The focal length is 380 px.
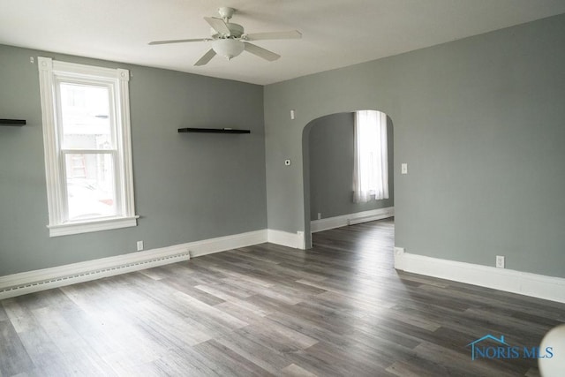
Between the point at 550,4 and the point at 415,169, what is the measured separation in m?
2.06

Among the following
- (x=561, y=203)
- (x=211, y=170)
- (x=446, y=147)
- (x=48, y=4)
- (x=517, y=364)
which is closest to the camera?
(x=517, y=364)

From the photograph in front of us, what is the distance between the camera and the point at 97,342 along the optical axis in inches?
119

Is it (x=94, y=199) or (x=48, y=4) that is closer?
(x=48, y=4)

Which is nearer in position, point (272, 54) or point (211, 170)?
point (272, 54)

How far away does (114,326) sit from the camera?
333cm

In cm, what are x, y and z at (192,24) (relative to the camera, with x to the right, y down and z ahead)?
(-85, -153, 353)

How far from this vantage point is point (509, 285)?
3.93 meters

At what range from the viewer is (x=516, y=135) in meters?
3.83

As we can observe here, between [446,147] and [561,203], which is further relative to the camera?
[446,147]

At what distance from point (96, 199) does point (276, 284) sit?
2.55 m

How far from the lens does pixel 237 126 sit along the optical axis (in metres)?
6.15

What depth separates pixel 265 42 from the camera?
4.09m

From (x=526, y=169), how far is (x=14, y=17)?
4973mm

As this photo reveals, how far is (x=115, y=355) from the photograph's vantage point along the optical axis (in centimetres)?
282

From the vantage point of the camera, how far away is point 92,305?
12.6ft

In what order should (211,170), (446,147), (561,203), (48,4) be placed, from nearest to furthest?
(48,4) → (561,203) → (446,147) → (211,170)

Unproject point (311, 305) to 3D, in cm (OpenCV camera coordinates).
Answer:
(28, 115, 374)

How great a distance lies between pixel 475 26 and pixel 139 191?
4.40 m

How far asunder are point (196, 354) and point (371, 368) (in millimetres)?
1268

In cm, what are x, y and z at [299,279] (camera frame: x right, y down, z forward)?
(21, 110, 456)

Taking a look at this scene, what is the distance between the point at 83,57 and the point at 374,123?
6.11 meters

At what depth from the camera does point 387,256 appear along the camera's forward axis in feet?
18.0
